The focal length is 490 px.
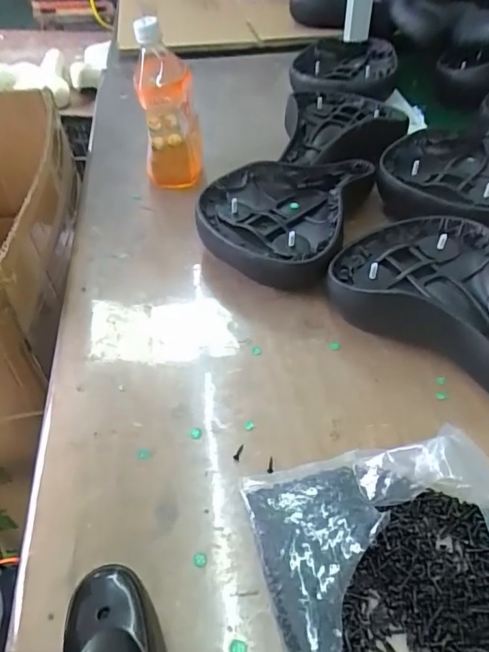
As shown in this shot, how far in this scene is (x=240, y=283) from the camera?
54.5 centimetres

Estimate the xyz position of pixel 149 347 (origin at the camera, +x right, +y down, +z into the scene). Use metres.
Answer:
(-0.096, 0.021, 0.501)

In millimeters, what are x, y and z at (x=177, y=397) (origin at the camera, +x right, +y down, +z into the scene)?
(-63, 66, 460)

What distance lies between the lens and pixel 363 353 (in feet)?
1.609

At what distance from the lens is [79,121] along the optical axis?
1.324m

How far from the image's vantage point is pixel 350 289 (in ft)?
1.545

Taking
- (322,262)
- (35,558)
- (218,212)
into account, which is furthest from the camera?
(218,212)

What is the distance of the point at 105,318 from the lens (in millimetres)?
517

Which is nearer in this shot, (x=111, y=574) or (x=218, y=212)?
(x=111, y=574)

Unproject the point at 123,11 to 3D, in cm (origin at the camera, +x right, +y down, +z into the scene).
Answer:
(-28.8, -74.7, 117.5)

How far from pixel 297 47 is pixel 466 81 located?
310mm

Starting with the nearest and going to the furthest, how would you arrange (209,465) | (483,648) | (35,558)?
1. (483,648)
2. (35,558)
3. (209,465)

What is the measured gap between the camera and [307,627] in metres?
0.318

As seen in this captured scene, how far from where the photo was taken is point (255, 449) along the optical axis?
42.2cm

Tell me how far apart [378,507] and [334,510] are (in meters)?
0.032

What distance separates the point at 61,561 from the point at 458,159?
622 millimetres

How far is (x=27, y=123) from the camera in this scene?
779mm

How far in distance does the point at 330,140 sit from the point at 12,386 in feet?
1.696

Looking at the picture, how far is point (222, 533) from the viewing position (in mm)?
375

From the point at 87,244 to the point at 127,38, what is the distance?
866mm

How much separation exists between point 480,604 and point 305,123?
0.576 m

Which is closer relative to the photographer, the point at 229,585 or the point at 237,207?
the point at 229,585

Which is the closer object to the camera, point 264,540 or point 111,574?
point 111,574
